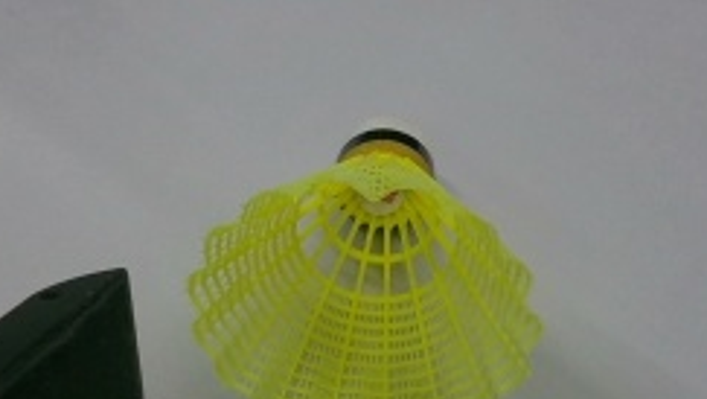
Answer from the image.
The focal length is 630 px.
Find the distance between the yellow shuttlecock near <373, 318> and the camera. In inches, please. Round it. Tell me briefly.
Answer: Close to 6 inches.
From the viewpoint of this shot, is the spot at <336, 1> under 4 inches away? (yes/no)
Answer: No
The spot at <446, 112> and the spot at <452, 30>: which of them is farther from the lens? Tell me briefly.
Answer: The farther one is the spot at <452, 30>.
